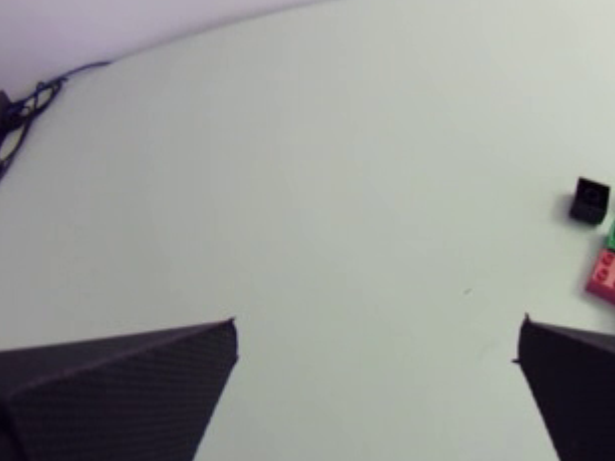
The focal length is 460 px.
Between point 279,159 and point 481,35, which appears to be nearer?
point 279,159

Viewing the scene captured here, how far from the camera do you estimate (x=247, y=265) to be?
1.296ft

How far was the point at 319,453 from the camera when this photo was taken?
29.3 centimetres

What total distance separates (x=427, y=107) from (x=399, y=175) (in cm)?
10.1

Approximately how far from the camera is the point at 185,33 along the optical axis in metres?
0.670

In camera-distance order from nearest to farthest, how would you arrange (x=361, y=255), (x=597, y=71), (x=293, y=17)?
(x=361, y=255) → (x=597, y=71) → (x=293, y=17)

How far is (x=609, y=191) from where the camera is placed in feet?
1.072

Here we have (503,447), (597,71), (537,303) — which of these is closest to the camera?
(503,447)

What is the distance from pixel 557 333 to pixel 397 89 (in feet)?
1.448

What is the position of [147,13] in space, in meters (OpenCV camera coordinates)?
(-0.264, -0.335, 0.630)

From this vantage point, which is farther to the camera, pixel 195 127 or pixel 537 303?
pixel 195 127

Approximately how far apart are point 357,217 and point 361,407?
166 mm

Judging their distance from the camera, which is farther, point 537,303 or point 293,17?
point 293,17

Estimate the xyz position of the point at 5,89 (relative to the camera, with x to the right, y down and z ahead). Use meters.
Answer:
(-0.582, -0.252, 0.691)

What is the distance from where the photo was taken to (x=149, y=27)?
65.2 cm

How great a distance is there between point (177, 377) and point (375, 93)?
0.454 m

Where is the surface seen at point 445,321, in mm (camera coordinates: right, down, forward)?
(102, 69, 326)

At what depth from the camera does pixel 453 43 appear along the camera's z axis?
0.518 m

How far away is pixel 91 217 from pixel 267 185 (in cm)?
21.4

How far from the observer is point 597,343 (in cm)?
7.1

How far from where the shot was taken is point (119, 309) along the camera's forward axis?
0.399 metres

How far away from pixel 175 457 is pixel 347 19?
62.6 cm

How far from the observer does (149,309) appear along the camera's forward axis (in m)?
0.392
